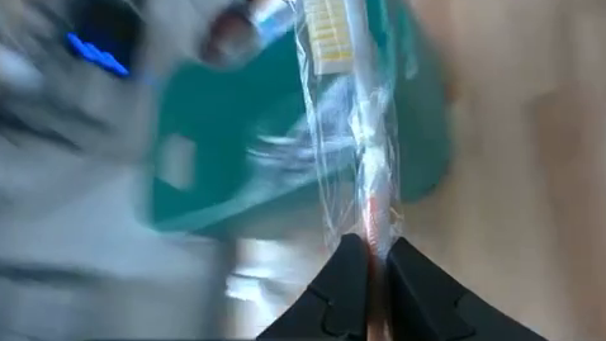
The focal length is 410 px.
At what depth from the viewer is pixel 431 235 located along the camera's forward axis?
30.4cm

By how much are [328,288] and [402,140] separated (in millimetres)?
198

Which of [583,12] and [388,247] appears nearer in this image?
[388,247]

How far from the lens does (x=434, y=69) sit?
33.7cm

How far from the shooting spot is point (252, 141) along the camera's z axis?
464 millimetres

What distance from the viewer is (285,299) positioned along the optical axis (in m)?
0.382

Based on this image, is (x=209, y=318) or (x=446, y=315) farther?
(x=209, y=318)

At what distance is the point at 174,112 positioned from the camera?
1.461ft

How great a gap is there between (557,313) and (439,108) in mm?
169

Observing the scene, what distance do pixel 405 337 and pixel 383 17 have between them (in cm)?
23.4

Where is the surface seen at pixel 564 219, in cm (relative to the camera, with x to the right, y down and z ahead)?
(16.6, 3.1, 24.4)

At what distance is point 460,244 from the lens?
286 millimetres

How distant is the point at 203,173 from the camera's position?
450 mm

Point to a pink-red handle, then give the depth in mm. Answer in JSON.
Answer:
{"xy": [374, 213], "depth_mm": 102}

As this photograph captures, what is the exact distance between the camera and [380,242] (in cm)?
9.6

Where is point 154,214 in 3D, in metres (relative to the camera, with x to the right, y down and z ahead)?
(-0.137, 0.042, 0.391)

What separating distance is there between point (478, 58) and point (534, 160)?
0.102 metres

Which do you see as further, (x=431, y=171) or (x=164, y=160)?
(x=164, y=160)
